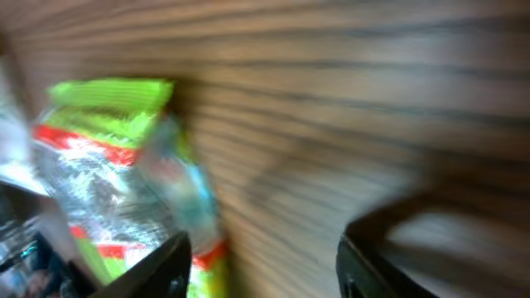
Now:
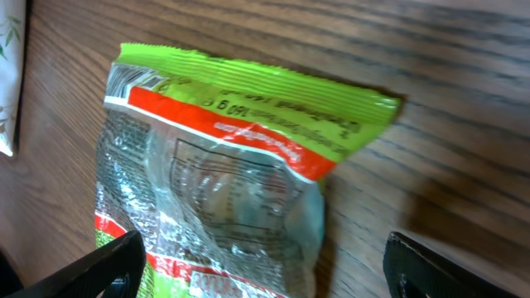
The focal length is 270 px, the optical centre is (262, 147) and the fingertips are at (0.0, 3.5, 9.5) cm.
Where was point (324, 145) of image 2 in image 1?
[115, 137]
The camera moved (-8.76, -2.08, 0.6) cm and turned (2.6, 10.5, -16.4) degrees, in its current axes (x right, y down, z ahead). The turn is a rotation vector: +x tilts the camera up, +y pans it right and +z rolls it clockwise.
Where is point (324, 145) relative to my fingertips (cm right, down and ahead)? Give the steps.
Match in image 1: (115, 137)
Lens distortion: small
Without the rotation = (115, 137) rotated by (-2.6, -10.5, 16.4) degrees = (53, 95)
Shift in x = 53 − 324 = -271 px
Pixels from centre = 53 − 262 = -209 px
Depth = (focal length × move right − pixels from centre × move ahead) / shift = (270 × (-8.76) − (-209) × 0.6) / (-271) = (-2365.2 − (-125.4)) / (-271) = -2239.8 / (-271) = 8.3 cm
Right of the camera = (x − centre x) × depth / focal length = (324 − 262) × 8.3 / 270 = 1.9 cm
Down from the camera = (y − centre y) × depth / focal length = (145 − 147) × 8.3 / 270 = -0.1 cm
Offset = (right, down, depth) − fingertips = (1.9, -0.1, 8.3) − (0.0, 3.5, 9.5) = (1.9, -3.6, -1.2) cm
Would the fingertips close on that exact spot? no
